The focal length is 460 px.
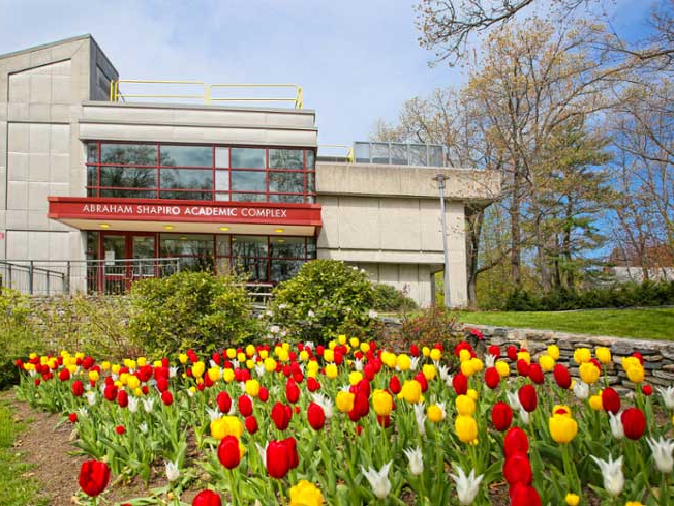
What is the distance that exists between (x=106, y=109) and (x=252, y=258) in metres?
9.04

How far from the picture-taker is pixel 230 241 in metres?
21.0

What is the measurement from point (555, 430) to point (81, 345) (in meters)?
11.1

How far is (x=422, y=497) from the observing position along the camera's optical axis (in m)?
2.29

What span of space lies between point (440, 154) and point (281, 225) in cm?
1140

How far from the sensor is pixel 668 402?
2.71 metres

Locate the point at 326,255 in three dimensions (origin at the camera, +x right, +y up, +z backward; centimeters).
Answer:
(-51, -10, -2170)

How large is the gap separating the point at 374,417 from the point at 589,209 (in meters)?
26.9

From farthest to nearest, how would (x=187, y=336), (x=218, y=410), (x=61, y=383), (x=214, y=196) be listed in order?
(x=214, y=196), (x=187, y=336), (x=61, y=383), (x=218, y=410)

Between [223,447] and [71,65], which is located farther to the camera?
[71,65]

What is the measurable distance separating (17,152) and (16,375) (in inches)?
592

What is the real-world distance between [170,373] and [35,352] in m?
6.55

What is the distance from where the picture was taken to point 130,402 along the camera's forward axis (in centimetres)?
396

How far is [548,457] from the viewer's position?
278 centimetres

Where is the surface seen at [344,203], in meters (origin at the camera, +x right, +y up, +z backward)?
(0.37, 2.42, -22.41)

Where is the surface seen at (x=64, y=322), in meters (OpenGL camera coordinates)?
(-6.86, -1.74, -11.56)

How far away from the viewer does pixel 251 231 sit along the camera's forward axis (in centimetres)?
2041

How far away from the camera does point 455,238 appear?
23.3m

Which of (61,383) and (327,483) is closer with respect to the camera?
(327,483)

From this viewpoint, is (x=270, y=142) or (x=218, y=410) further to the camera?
(x=270, y=142)

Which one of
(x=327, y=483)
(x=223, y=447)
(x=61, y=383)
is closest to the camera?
(x=223, y=447)

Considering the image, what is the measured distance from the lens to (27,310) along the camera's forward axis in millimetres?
11754

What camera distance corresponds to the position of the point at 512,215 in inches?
925
